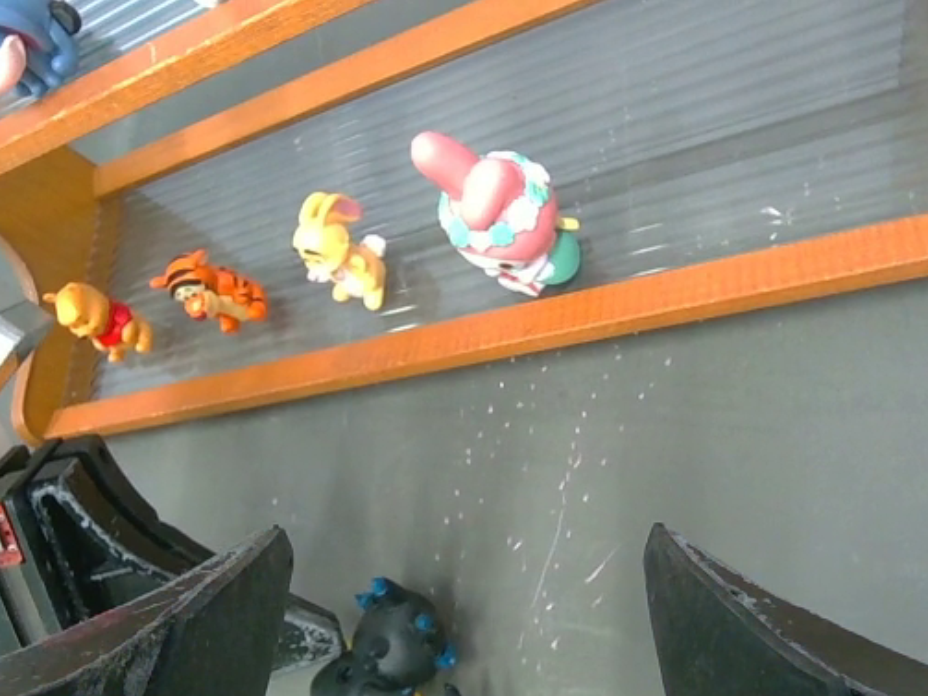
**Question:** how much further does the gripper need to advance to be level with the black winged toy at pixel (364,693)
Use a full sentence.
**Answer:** Counting only the direction the gripper points, the black winged toy at pixel (364,693) is ahead of the jaw tips by 0.7 in.

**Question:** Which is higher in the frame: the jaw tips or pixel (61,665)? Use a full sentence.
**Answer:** In the frame, the jaw tips appear higher than pixel (61,665).

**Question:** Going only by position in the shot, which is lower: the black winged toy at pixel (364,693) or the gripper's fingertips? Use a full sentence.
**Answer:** In the shot, the black winged toy at pixel (364,693) appears lower than the gripper's fingertips.

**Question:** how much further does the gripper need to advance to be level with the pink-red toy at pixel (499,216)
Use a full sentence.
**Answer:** Counting only the direction the gripper points, the pink-red toy at pixel (499,216) is ahead of the jaw tips by 5.5 in.

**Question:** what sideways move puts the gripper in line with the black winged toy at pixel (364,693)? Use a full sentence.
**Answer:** The left/right gap between the gripper fingers and the black winged toy at pixel (364,693) measures 1.5 in left.

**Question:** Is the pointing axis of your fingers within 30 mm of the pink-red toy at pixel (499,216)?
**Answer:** Yes

